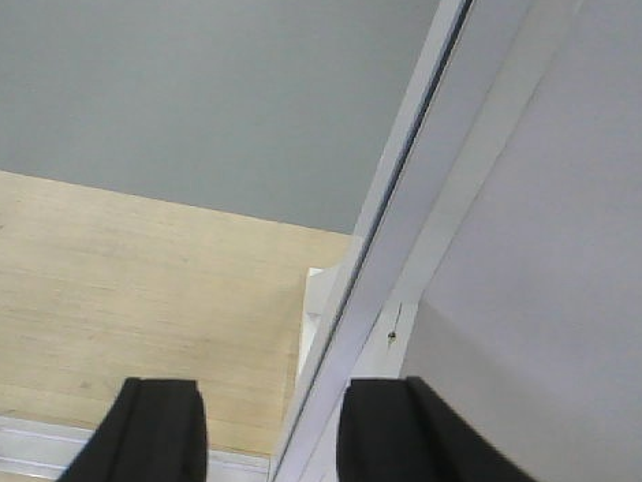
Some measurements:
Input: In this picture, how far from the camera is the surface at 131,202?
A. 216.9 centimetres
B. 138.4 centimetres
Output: B
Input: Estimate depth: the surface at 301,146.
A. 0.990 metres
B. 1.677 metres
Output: B
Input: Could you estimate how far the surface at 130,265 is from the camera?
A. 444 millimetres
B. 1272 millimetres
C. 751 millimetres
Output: B
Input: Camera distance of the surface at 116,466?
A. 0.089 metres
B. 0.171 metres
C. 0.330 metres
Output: A
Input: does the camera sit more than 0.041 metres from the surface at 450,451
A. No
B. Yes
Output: B
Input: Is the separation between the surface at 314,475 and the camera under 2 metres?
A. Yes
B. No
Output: A
